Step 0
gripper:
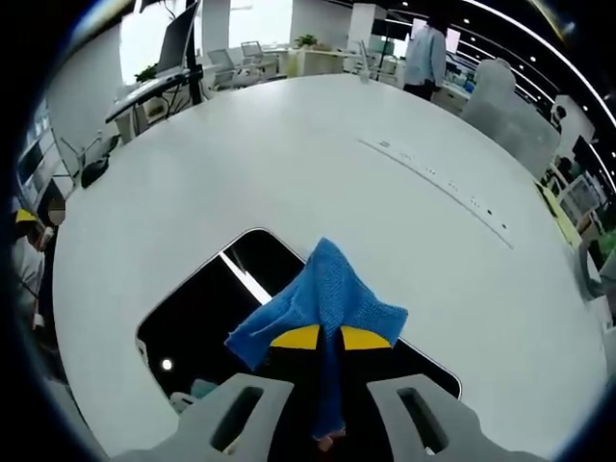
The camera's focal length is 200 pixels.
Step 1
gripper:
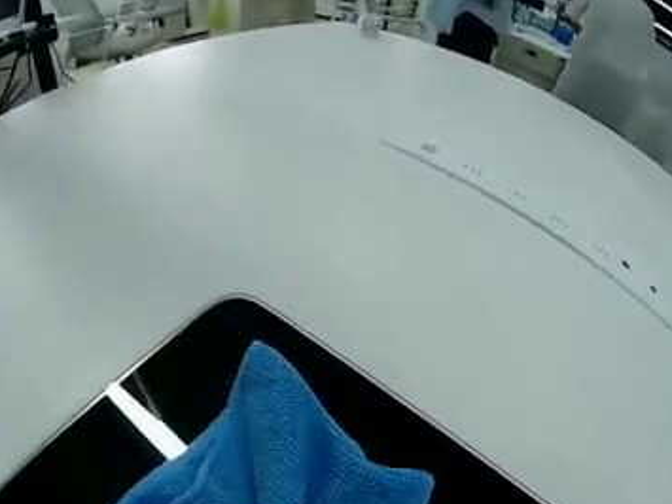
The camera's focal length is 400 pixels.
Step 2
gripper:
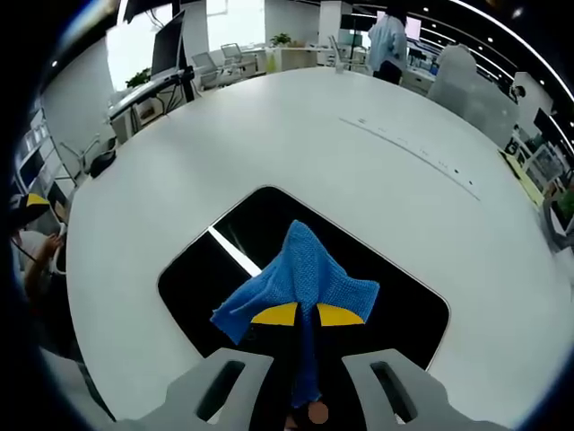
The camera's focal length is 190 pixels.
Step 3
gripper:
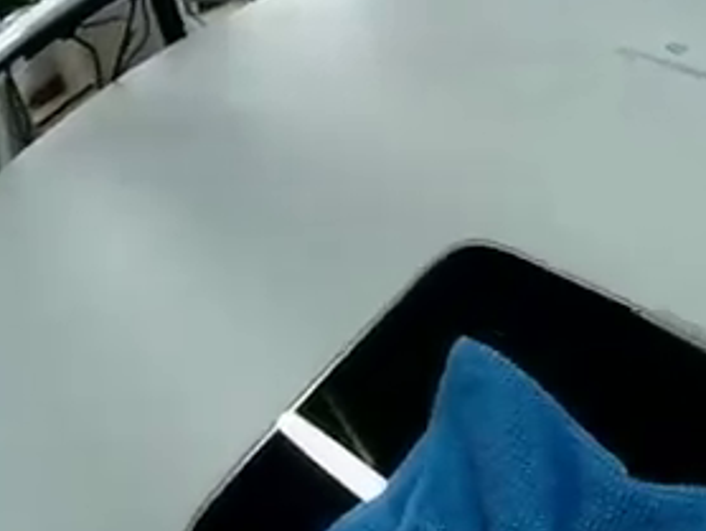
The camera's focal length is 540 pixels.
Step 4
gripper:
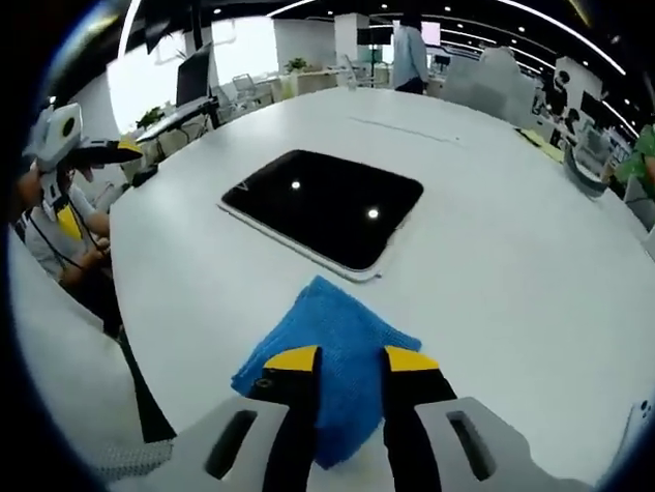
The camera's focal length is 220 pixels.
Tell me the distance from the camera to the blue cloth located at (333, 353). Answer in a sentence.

The blue cloth located at (333, 353) is at a depth of 12.9 cm.

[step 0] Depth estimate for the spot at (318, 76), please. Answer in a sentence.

Judging by eye, the spot at (318, 76) is 63.7 cm from the camera.

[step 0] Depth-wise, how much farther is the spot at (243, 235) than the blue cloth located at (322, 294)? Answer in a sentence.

The spot at (243, 235) is more remote from the camera than the blue cloth located at (322, 294) by 5.2 cm.

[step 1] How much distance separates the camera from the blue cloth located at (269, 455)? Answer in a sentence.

The distance from the camera to the blue cloth located at (269, 455) comes out to 10.5 cm.

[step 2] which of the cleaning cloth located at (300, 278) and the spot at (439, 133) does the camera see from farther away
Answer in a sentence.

Of the cleaning cloth located at (300, 278) and the spot at (439, 133), the camera is farther from the spot at (439, 133).

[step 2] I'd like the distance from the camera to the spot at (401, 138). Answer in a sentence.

Seen from the camera, the spot at (401, 138) lies at a depth of 28.8 cm.

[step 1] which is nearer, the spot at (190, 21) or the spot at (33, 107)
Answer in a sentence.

Of the spot at (190, 21) and the spot at (33, 107), the lower depth value goes to the spot at (33, 107).

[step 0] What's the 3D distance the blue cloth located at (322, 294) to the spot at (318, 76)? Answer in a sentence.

A straight line from the blue cloth located at (322, 294) to the spot at (318, 76) would be 85.1 cm long.

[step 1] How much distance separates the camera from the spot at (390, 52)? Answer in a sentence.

The spot at (390, 52) is at a depth of 68.1 cm.

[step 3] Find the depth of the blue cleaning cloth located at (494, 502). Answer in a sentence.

The picture puts the blue cleaning cloth located at (494, 502) at a depth of 11.3 cm.

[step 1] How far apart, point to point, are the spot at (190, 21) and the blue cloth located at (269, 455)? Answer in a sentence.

Measured in 3D, the distance from the spot at (190, 21) to the blue cloth located at (269, 455) is 478.2 cm.

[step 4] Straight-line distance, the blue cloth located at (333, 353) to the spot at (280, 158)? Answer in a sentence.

The distance from the blue cloth located at (333, 353) to the spot at (280, 158) is 32.2 cm.

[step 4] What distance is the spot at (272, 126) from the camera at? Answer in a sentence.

Along the camera's viewing axis, the spot at (272, 126) is 51.5 cm out.

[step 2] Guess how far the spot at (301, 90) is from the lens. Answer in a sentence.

The spot at (301, 90) lies at roughly 43.8 cm from the camera.

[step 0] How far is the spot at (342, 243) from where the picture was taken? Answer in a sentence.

The estimated depth of the spot at (342, 243) from the camera is 18.0 cm.

